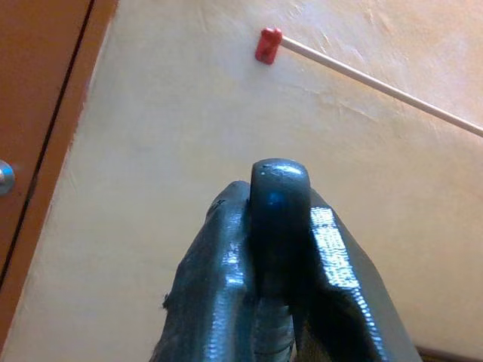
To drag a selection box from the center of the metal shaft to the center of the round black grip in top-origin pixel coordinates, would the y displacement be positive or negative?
positive

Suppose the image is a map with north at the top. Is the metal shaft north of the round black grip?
yes

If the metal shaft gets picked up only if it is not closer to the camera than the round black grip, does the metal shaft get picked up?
yes

